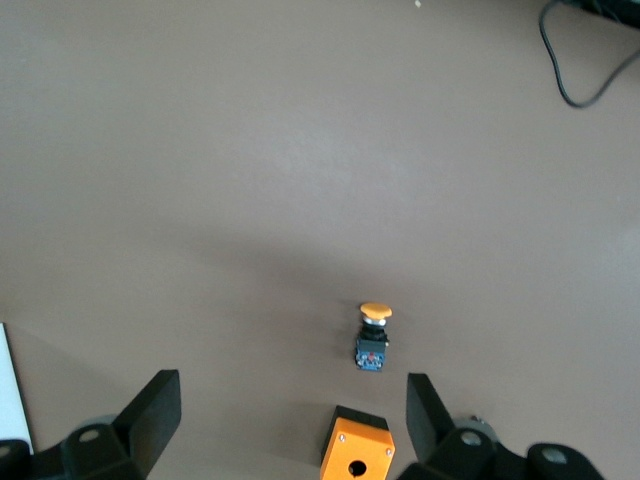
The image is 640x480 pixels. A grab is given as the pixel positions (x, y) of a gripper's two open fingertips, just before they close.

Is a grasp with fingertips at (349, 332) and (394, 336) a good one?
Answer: Yes

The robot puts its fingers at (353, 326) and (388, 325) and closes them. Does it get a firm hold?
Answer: Yes

